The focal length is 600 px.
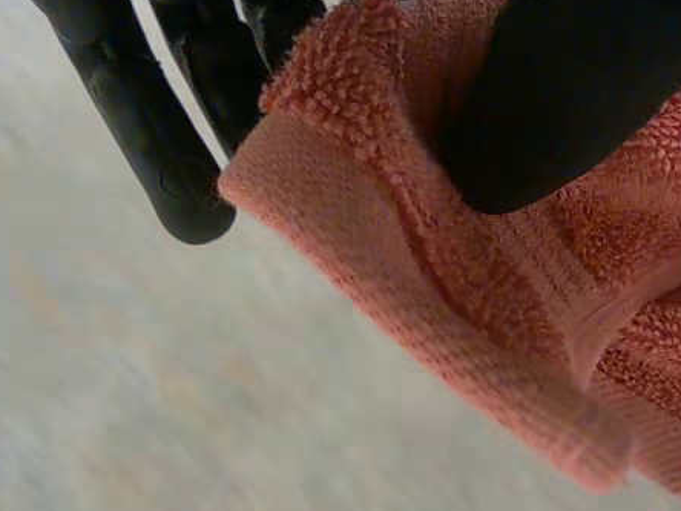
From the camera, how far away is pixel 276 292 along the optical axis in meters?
0.58

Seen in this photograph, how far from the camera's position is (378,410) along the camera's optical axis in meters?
0.56

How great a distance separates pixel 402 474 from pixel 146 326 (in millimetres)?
272

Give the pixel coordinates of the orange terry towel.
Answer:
(600, 301)

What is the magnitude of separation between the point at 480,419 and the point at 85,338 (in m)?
0.37

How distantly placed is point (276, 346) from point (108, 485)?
18.8 centimetres

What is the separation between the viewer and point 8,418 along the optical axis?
0.55 meters

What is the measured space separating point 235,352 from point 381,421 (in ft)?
0.49

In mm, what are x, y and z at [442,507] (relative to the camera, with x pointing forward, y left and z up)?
(547, -92, -226)

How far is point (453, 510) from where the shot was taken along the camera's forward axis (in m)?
0.55

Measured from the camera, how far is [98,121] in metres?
0.60

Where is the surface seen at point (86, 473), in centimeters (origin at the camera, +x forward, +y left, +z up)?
(53.9, 22.2, -19.1)

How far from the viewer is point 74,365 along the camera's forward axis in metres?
0.56

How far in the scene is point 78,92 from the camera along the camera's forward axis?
0.61 metres

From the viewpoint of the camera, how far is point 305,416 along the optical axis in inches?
21.91
